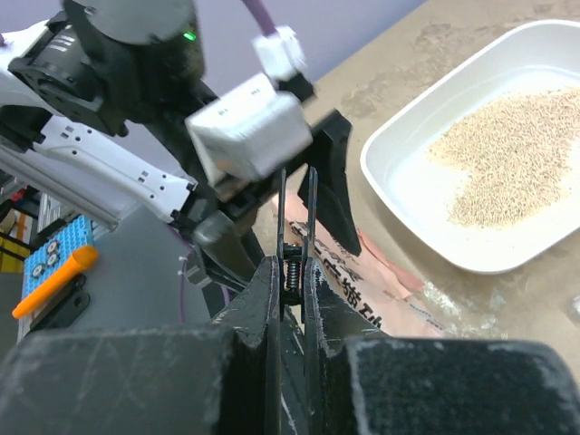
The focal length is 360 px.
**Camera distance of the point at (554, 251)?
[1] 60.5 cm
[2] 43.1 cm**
2

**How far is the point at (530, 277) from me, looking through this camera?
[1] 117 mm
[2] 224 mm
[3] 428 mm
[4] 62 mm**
3

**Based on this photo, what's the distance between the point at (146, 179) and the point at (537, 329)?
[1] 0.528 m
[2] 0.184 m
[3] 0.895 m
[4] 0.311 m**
1

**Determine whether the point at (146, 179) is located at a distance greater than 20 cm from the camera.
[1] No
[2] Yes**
2

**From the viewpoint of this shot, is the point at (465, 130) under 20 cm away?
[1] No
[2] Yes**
1

